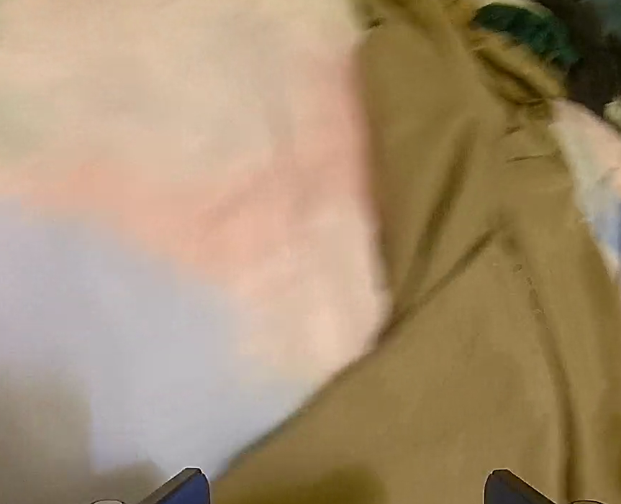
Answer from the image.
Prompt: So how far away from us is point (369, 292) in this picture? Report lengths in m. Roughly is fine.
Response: about 0.31 meters

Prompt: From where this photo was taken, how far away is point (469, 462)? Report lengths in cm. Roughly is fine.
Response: about 27 centimeters

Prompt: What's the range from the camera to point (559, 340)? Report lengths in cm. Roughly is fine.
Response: about 35 centimeters

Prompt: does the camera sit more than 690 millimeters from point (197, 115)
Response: no

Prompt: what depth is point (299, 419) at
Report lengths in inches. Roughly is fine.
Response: about 10 inches

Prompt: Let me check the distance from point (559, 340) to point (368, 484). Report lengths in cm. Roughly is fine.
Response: about 20 centimeters

